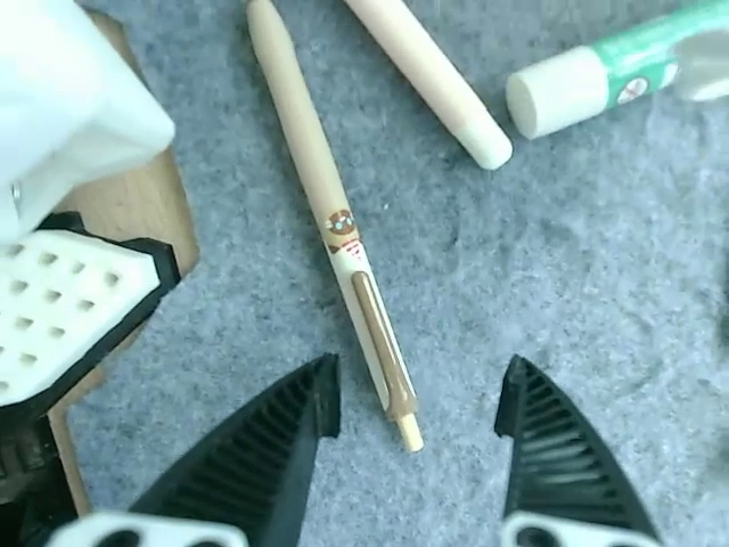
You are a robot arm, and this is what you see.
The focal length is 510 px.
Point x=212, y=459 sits 90 mm from the camera.
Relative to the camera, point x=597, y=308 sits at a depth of 162 mm.
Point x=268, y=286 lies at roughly 160 mm from the camera.
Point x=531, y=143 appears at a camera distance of 160 mm.
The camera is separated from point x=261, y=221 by 159 mm.
